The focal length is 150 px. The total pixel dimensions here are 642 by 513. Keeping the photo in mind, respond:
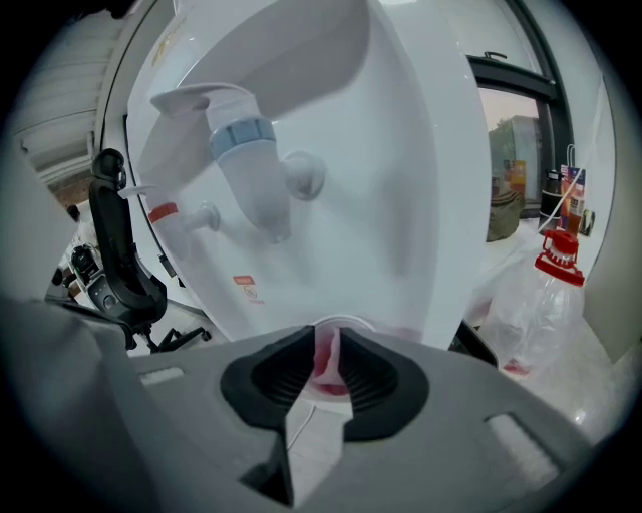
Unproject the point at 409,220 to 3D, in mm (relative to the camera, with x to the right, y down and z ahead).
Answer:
(46, -18, 75)

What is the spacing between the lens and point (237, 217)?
11.9cm

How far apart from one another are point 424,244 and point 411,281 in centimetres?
2.6

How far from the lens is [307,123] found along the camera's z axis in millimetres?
69

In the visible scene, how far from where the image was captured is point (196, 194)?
0.119 metres

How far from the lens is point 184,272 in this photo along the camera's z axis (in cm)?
15.2

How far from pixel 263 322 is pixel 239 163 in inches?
7.84

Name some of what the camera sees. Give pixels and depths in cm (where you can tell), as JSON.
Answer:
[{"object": "blue-collared tap", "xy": [246, 140], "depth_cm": 4.4}, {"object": "black office chair", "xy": [115, 261]}, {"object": "red cap", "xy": [562, 243]}, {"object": "red-handled tap", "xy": [171, 213]}]

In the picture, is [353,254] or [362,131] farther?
[353,254]

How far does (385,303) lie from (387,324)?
24 mm

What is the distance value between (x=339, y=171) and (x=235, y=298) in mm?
196

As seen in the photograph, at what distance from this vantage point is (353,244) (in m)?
0.098

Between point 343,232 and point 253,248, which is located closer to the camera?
point 343,232

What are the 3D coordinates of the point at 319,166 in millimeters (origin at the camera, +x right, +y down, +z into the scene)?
(-3, -50, 81)

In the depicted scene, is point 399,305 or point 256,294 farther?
point 256,294

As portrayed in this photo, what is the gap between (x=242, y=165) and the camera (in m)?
0.048

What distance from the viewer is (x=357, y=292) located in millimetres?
115

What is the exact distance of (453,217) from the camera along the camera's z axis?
0.177 feet
